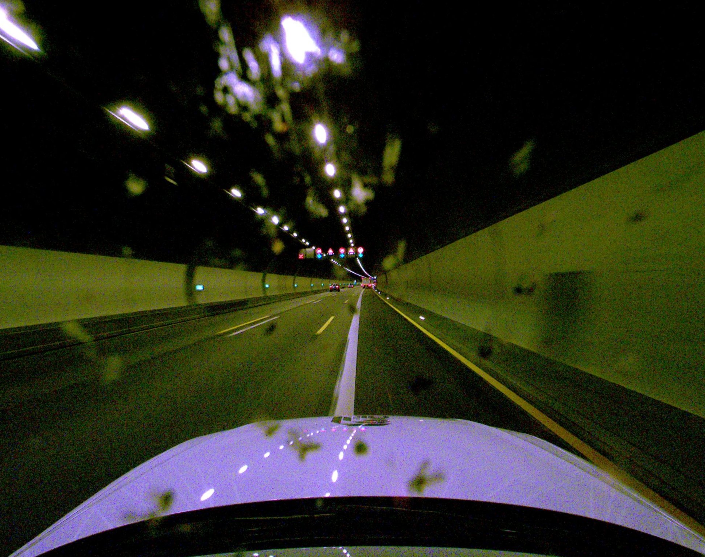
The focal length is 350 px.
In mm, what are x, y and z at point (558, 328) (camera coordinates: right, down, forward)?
(3753, 908, 6380)

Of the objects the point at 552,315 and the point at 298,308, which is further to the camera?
the point at 298,308

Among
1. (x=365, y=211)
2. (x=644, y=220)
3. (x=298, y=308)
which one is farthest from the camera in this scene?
(x=365, y=211)

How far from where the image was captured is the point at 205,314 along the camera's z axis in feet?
56.1

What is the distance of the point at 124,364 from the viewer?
657 cm

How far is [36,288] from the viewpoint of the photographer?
14.3 metres

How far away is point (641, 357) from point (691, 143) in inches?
99.8

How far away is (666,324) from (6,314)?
18.5 m

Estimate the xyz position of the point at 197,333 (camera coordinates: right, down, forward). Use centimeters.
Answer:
(-480, 169, 1100)

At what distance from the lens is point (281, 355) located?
7515 millimetres

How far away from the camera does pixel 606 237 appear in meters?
5.33

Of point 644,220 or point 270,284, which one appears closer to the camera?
point 644,220

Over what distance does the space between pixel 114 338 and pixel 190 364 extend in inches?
205

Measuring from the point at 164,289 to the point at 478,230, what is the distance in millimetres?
20791

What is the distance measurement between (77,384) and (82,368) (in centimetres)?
128

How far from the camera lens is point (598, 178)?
527 centimetres

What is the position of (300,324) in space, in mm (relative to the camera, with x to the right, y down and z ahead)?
(-1948, 1705, 13325)

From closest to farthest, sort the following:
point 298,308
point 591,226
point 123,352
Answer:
point 591,226 < point 123,352 < point 298,308

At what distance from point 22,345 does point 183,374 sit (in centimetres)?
497

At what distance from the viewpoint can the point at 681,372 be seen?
3.90 m

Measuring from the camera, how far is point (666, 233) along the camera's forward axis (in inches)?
169

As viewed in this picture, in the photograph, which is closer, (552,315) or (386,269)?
(552,315)

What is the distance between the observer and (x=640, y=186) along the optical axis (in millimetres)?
4565
